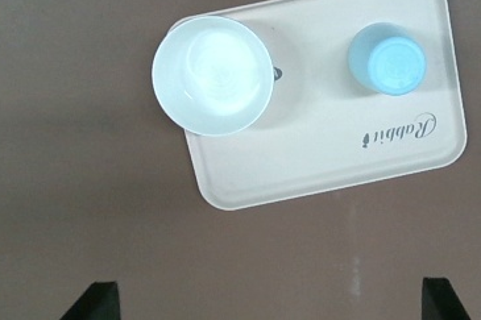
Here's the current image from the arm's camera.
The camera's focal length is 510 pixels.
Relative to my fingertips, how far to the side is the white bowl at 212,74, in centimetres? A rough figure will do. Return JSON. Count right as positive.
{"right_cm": -9}
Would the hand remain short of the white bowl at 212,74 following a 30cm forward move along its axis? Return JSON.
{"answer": true}
